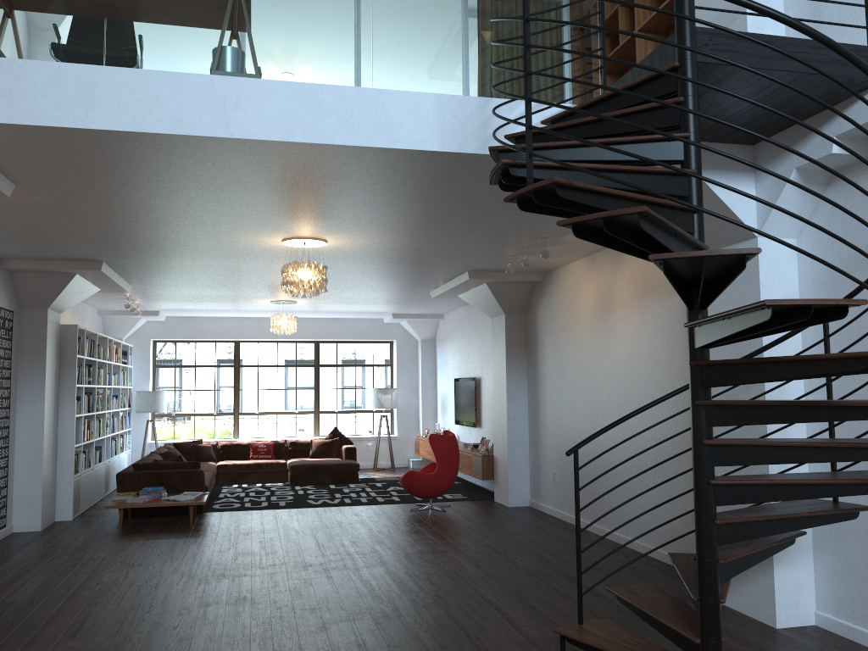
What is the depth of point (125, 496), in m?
9.193
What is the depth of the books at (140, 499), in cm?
894.1
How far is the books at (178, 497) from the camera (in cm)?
902.6
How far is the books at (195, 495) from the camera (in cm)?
939.6
